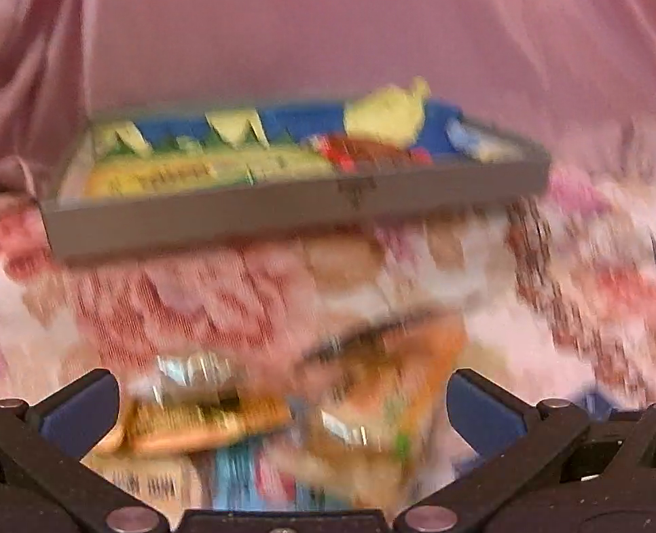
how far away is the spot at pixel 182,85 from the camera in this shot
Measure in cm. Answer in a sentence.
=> Its depth is about 48.8 centimetres.
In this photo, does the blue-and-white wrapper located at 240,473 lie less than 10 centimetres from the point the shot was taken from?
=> No
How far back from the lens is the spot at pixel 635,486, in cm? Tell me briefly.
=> 6.1 centimetres or so.
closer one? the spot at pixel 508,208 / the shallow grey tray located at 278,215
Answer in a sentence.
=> The nearer one is the shallow grey tray located at 278,215.
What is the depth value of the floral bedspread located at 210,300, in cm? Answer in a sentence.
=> I'd estimate 30.0 centimetres.
